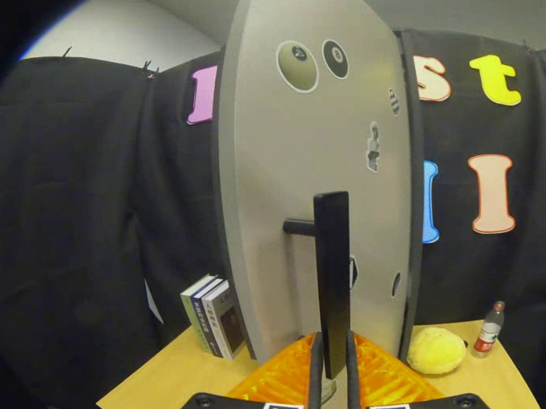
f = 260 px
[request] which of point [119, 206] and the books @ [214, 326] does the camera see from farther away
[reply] Point [119, 206]
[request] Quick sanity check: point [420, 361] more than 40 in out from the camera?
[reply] No
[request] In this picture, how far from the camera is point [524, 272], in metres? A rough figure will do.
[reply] 0.51 m
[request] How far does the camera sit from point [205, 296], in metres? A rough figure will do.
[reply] 0.67 m
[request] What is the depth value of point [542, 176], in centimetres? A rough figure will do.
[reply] 47 cm
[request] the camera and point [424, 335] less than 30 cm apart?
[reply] No
